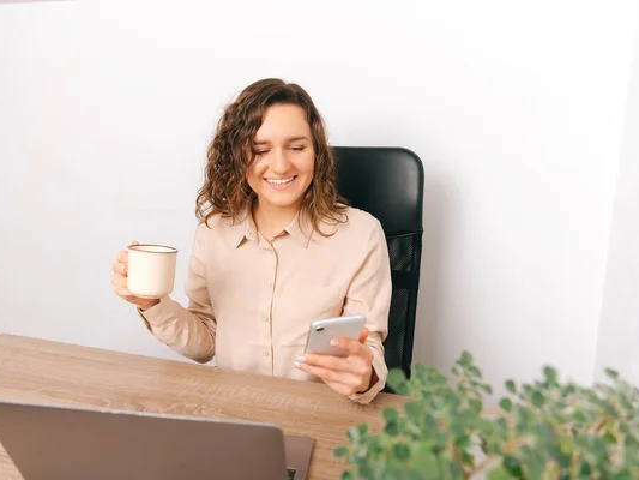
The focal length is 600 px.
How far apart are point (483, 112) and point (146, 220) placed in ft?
3.86

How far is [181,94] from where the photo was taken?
1988mm

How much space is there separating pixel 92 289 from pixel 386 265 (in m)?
1.32

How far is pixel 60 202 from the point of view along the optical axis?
7.23ft

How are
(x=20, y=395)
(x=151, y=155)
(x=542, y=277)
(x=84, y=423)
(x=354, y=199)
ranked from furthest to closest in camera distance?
(x=151, y=155)
(x=542, y=277)
(x=354, y=199)
(x=20, y=395)
(x=84, y=423)

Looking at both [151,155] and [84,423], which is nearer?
[84,423]

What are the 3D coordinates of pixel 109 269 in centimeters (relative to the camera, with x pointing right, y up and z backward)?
(-77, -11, -219)

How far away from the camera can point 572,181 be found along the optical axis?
5.51 feet

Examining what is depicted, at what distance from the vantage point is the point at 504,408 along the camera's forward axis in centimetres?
43

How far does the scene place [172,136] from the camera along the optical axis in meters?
2.02

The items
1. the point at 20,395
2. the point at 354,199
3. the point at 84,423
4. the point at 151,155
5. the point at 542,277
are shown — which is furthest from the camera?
the point at 151,155

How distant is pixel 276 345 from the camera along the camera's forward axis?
1347mm

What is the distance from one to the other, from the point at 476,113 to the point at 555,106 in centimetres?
21

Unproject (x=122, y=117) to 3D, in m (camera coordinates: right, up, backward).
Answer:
(-0.68, 0.42, -2.07)

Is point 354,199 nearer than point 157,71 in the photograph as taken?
Yes

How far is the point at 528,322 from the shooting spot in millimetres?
1786

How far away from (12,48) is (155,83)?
1.98 ft

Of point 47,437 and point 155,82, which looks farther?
point 155,82

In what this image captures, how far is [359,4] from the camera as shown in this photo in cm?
178

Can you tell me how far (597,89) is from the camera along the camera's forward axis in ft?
5.31

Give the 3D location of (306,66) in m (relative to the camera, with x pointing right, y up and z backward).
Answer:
(-0.04, 0.53, -1.85)

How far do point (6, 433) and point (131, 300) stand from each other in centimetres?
50

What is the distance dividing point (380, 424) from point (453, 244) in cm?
98
